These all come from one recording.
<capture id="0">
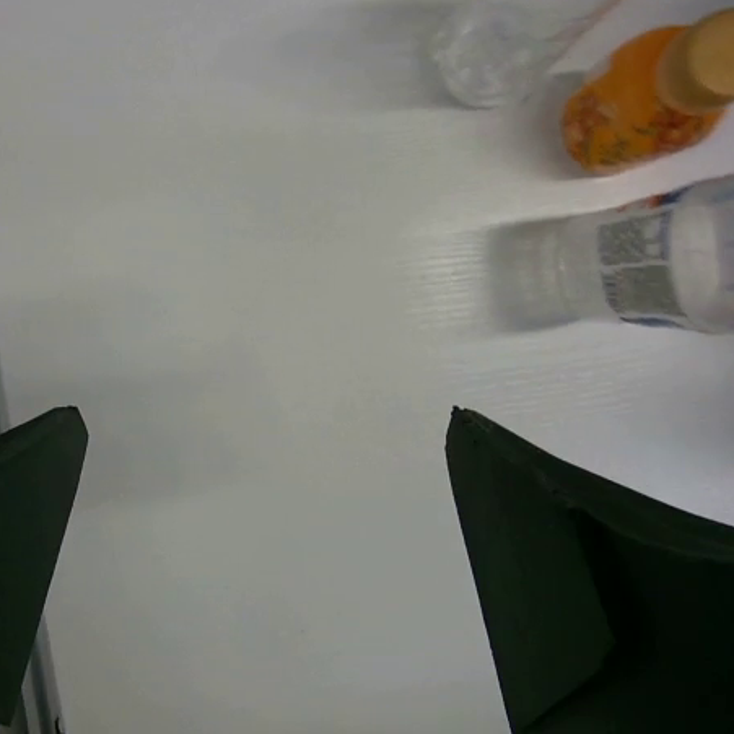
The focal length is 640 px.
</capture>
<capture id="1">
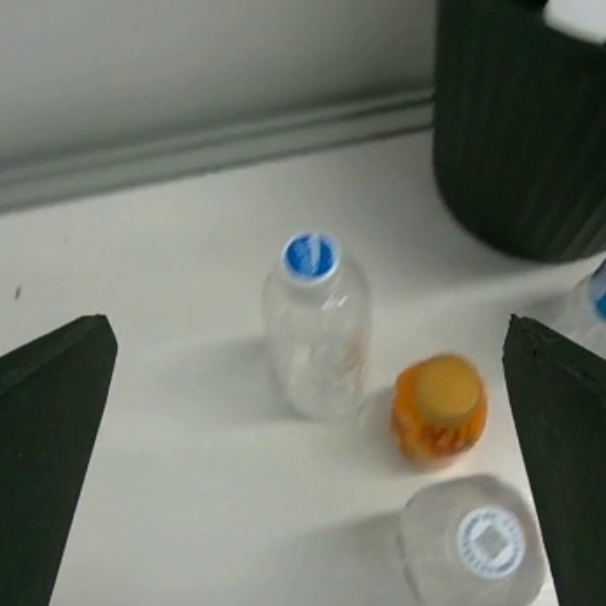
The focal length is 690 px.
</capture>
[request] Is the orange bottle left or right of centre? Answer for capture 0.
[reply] right
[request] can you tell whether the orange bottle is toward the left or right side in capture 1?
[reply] right
